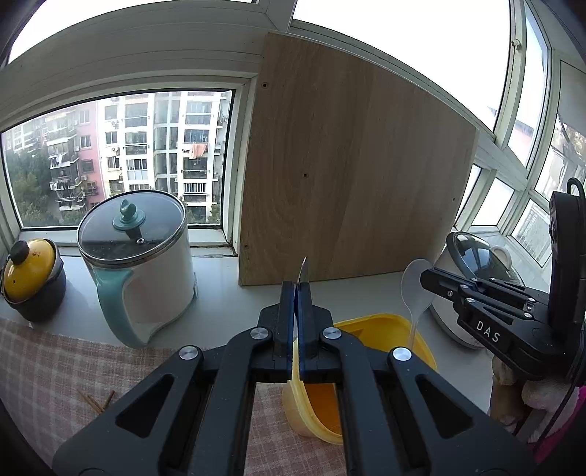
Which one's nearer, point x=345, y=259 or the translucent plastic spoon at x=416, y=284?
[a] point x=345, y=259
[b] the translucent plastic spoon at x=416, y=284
b

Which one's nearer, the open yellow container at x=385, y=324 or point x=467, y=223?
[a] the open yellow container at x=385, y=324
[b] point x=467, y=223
a

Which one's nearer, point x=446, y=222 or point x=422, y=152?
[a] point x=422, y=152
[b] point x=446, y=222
a

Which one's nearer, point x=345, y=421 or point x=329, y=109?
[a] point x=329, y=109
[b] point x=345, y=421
b

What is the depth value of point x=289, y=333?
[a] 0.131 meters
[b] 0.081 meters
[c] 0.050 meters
b

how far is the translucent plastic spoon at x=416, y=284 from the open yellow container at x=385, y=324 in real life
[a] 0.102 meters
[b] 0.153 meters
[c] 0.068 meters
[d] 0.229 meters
c

